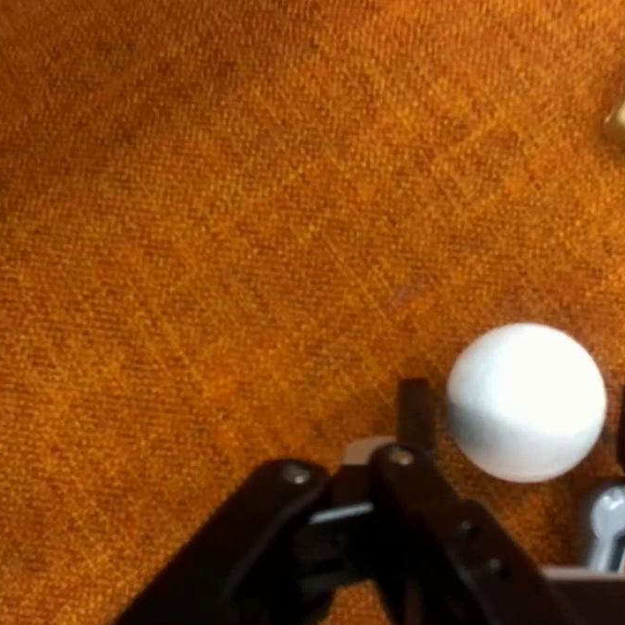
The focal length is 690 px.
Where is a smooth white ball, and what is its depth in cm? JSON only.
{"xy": [527, 404], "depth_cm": 15.3}
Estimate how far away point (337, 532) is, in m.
0.116
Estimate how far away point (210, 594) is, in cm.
9.0
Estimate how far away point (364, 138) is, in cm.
18.9
